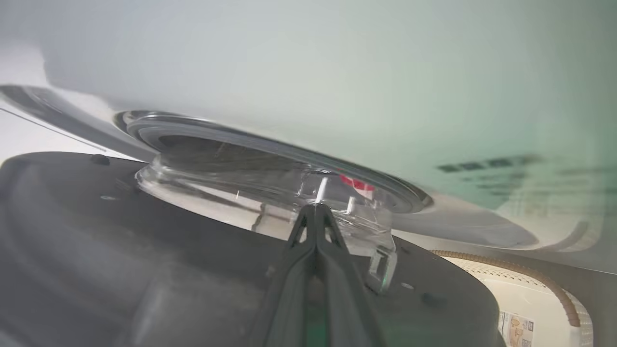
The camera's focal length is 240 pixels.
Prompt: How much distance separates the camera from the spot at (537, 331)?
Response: Roughly 0.394 meters.

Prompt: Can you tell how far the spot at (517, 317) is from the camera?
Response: Roughly 0.393 meters.

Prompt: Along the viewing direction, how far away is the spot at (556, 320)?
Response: Roughly 0.379 meters.

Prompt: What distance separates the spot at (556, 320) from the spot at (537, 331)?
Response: Roughly 0.038 meters.

